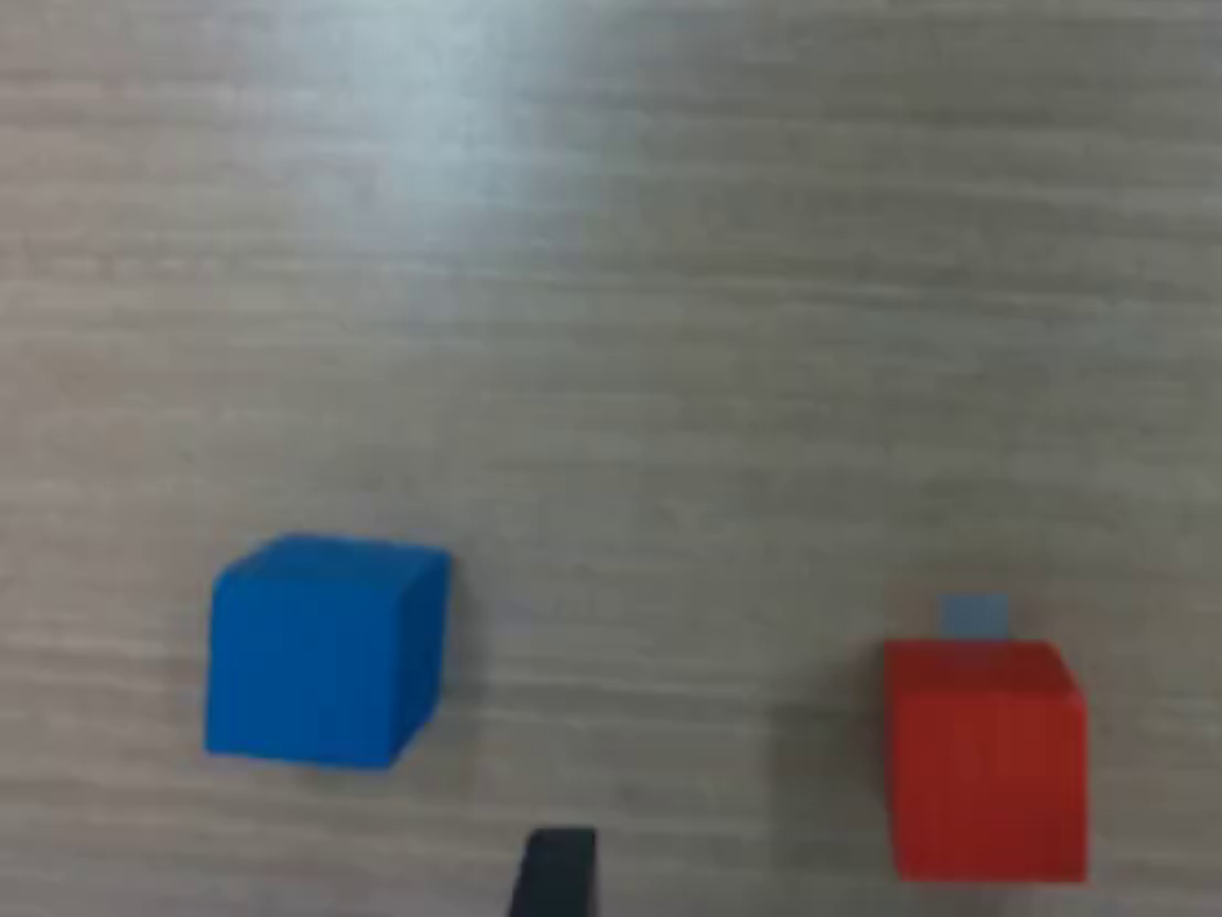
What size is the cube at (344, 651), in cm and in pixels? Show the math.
True size ~ 3.3 cm
Opposite edges: (211, 640), (440, 660)
Apparent size = sqrt((440 - 211)**2 + (660 - 640)**2) = 230 px
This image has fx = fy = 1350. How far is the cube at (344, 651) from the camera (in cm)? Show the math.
Depth = focal length * true size / apparent size = 1350 * 3.3 / 230 = 19.4 cm
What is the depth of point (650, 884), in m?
0.209
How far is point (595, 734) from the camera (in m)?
0.207
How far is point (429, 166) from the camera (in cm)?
20.2
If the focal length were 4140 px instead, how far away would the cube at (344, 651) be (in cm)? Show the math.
Depth = focal length * true size / apparent size = 4140 * 3.3 / 230 = 59.4 cm
